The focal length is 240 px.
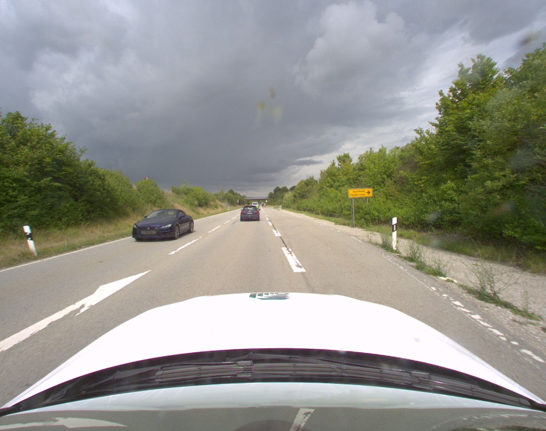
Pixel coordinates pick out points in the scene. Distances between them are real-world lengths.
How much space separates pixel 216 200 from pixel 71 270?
68095 millimetres

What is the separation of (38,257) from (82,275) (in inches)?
138

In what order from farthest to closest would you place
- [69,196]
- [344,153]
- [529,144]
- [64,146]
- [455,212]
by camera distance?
[344,153]
[69,196]
[64,146]
[455,212]
[529,144]

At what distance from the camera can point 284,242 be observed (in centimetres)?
976

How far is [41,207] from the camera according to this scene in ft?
39.1

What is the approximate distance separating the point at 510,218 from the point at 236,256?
26.5 feet

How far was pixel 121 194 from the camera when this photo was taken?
19.9 meters

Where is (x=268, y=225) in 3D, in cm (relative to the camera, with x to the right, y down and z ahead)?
(-36, 69, 1734)

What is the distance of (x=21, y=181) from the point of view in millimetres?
11054

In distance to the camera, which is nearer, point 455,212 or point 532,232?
point 532,232

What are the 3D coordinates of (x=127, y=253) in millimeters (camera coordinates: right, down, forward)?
(-4772, 1232, 7913)

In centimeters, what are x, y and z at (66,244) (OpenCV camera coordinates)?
(-888, 123, 1028)

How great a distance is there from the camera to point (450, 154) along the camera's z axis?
35.3 feet

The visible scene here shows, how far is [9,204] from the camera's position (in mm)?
10545

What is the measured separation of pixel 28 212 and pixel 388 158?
2357 centimetres

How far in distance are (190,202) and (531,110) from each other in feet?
135

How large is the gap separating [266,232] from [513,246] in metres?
9.45

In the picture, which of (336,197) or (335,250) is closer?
(335,250)

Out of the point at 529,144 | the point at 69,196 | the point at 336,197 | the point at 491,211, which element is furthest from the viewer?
the point at 336,197

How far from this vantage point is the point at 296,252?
775 cm

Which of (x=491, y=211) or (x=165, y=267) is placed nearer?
(x=165, y=267)

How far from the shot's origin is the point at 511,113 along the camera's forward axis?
20.0 feet

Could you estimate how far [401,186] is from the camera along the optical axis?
1782 centimetres
